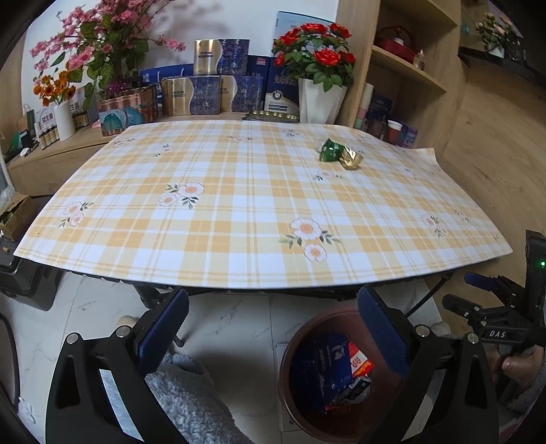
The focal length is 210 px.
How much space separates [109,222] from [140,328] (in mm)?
227

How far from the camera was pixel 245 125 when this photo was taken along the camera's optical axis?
0.545m

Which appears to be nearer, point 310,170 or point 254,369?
point 310,170

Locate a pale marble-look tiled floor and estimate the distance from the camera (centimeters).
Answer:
(238, 328), 61.6 centimeters

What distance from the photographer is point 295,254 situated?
22.6cm

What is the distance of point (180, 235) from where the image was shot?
223 millimetres

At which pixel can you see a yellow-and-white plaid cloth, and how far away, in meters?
[238, 204], 0.276 meters

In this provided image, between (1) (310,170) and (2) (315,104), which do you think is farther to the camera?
(2) (315,104)

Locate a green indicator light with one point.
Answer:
(542, 264)

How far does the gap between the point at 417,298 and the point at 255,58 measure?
1260mm

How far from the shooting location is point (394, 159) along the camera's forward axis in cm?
54.2

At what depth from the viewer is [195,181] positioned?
30.5cm

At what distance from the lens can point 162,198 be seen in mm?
266

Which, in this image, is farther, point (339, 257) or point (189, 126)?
point (189, 126)

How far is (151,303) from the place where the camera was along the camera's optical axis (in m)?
0.330

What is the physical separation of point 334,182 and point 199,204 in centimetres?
23.2

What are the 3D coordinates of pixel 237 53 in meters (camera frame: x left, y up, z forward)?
(0.130, 0.659, 0.588)

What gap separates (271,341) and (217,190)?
0.519 metres

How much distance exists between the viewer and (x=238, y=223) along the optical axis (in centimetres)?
24.9

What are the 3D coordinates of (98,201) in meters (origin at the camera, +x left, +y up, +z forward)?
(0.270, 0.040, 0.243)
